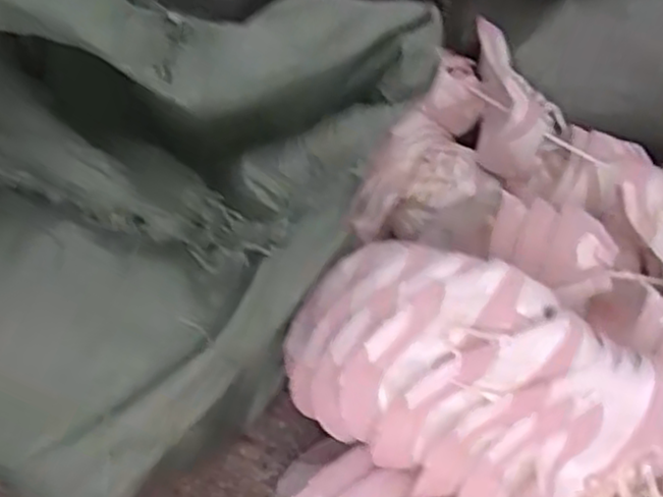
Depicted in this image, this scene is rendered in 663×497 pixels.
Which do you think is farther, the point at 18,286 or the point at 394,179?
the point at 394,179

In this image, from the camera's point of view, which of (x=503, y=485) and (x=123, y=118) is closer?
(x=503, y=485)

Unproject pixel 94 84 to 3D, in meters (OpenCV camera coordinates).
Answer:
(-0.267, -0.185, 0.896)

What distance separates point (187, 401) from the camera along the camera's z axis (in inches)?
28.97

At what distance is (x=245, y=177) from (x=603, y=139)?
1.975 ft

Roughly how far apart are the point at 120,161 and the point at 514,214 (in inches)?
17.97

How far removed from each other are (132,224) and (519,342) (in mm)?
374

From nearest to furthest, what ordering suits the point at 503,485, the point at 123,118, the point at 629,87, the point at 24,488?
the point at 503,485 → the point at 24,488 → the point at 123,118 → the point at 629,87

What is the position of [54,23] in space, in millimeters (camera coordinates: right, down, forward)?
(-200, -163, 580)

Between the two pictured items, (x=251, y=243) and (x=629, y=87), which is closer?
(x=251, y=243)

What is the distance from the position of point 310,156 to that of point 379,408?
238mm

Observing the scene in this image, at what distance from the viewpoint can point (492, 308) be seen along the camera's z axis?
2.214 ft

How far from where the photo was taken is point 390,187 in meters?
1.080

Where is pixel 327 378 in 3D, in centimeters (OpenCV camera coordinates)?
(-0.3, 12.6, 73.7)

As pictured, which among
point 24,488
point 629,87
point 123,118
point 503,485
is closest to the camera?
point 503,485

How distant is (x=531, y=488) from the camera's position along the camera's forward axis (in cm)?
66.0

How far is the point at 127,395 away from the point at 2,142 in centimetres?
25.6

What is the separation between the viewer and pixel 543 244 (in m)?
0.878

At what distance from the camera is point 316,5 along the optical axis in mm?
641

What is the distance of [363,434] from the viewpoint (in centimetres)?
68.3

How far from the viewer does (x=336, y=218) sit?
2.627 ft

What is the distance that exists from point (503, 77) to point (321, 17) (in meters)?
0.467

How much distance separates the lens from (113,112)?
90.0 cm
